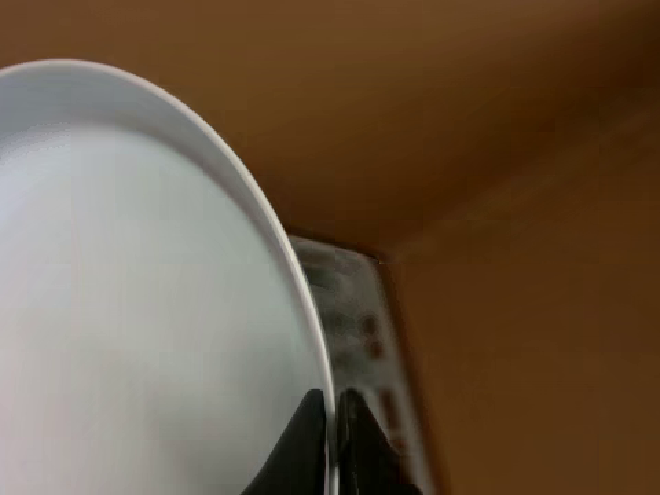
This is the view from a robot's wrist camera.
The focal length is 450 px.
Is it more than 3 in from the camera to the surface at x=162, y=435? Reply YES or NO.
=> YES
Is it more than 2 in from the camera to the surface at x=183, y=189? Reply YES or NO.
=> YES
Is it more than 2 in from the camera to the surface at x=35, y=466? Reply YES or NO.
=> YES
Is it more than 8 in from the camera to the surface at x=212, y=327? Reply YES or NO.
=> NO
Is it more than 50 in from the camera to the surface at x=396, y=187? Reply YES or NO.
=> NO
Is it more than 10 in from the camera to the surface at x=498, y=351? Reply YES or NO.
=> YES
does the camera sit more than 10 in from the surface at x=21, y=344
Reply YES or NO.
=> NO
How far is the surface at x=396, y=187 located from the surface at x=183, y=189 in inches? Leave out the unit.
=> 20.9
